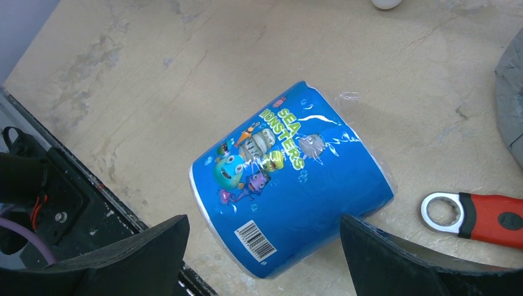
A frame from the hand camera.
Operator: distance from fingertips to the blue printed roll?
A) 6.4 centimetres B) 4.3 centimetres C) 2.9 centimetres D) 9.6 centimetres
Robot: C
